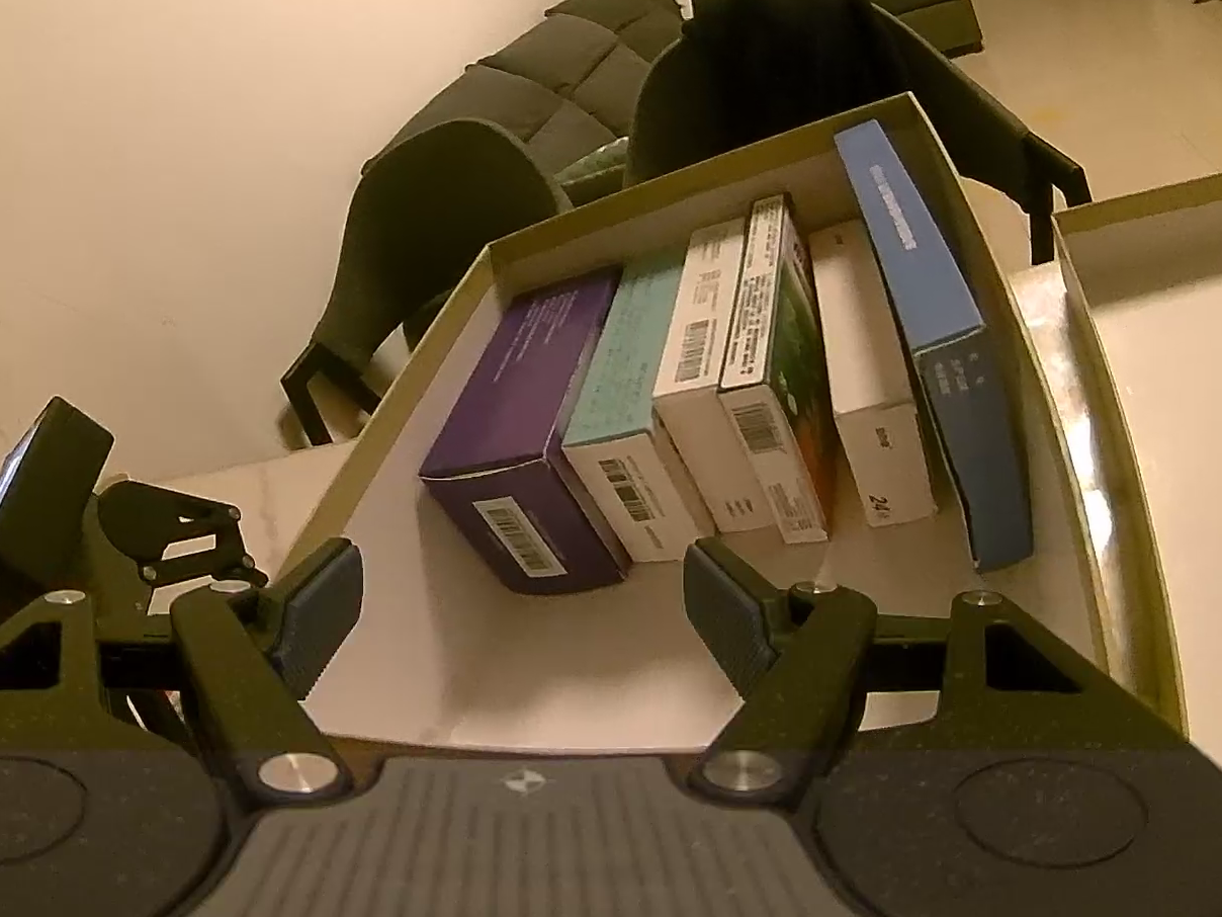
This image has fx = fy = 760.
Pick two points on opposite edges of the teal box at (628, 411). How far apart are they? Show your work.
Physical span ~ 12.9 cm
Opposite edges: (615, 296), (646, 562)
Apparent span = sqrt((646 - 615)**2 + (562 - 296)**2) = 268 px
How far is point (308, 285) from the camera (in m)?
1.284
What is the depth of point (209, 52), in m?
1.166
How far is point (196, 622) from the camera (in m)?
0.077
